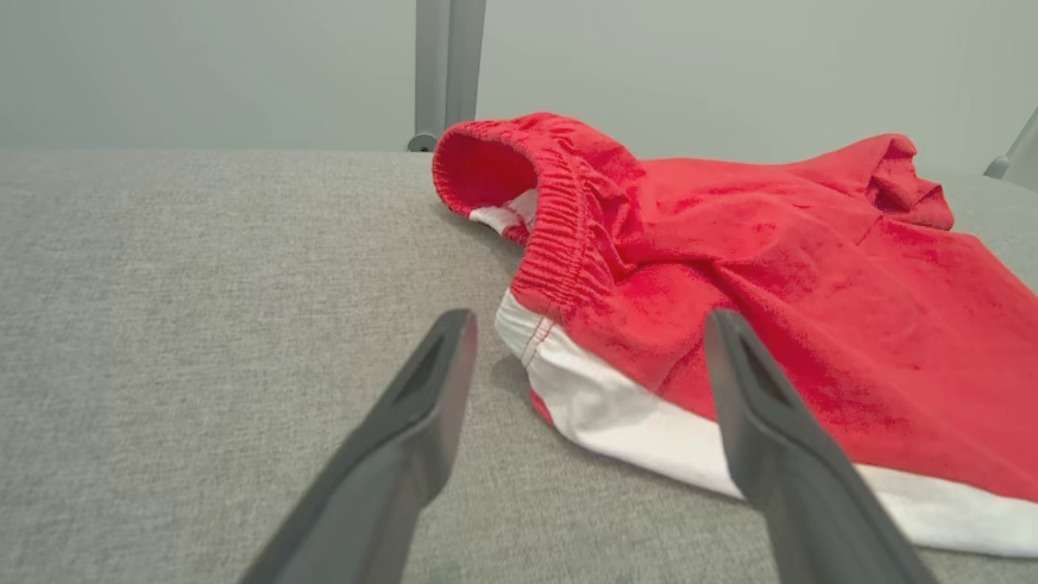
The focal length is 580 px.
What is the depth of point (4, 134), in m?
0.51
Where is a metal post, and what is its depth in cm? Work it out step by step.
Position in the image: (451, 5)
Endpoints: (415, 17), (484, 20)
Apparent size = sqrt((484 - 415)^2 + (20 - 17)^2) = 69 px
Real size ≈ 7.1 cm
Depth = focal length * real size / apparent size = 580 * 7.1 / 69 = 59.7 cm
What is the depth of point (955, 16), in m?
0.80
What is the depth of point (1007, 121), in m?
0.97
